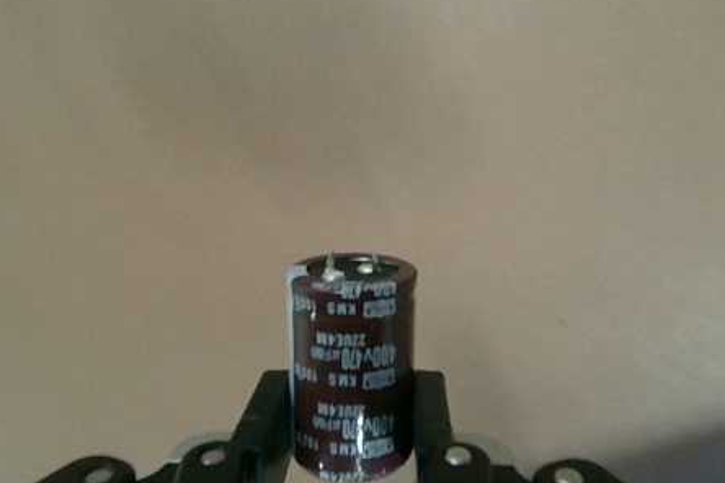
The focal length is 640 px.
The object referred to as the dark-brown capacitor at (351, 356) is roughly 0.051 metres long.
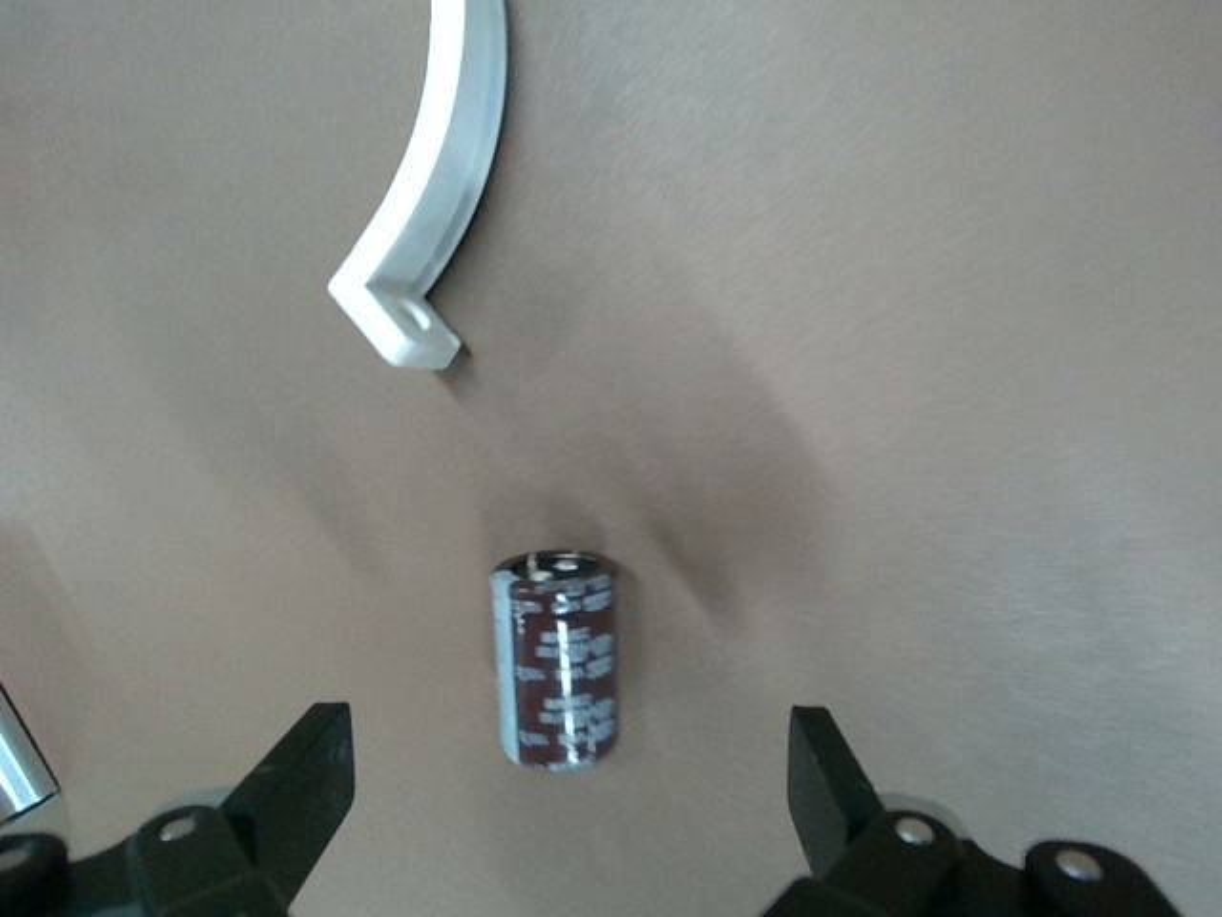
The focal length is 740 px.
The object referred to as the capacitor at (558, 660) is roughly 0.052 metres long.
